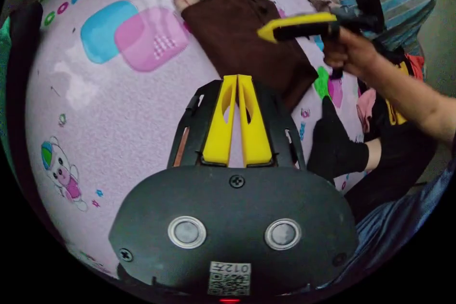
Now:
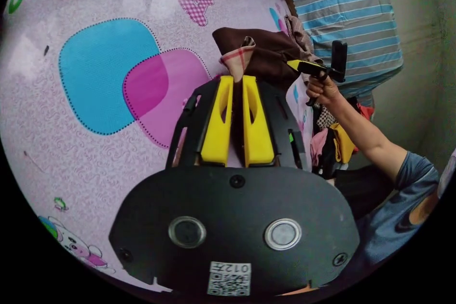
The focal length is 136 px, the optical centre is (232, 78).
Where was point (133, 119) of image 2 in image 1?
[118, 52]
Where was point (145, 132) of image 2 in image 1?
[124, 60]
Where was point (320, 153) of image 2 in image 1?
[370, 115]
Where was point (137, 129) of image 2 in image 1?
[119, 58]
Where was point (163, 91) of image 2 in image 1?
[139, 34]
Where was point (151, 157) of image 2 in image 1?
[126, 78]
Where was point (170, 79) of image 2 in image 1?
[145, 25]
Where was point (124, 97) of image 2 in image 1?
[114, 41]
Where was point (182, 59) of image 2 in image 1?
[155, 13]
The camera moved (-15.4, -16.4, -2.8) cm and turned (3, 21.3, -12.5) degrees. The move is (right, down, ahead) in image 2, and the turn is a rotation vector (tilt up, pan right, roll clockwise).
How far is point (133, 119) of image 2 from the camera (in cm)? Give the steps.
Same point in image 1: (118, 52)
Lens distortion: too large to triangulate
Depth by eye ≈ 15.8 cm
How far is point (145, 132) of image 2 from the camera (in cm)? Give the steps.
Same point in image 1: (124, 60)
Lens distortion: too large to triangulate
Depth by eye ≈ 16.6 cm
